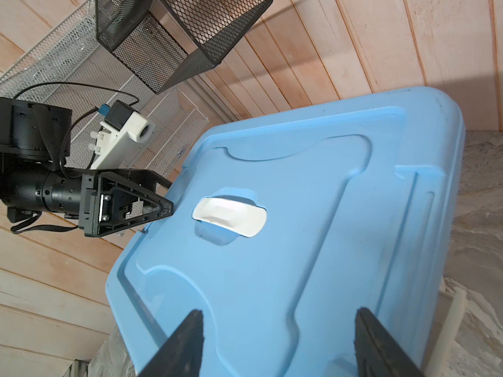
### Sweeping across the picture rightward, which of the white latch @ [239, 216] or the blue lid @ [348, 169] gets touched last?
the blue lid

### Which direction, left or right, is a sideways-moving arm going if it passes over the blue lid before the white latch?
left

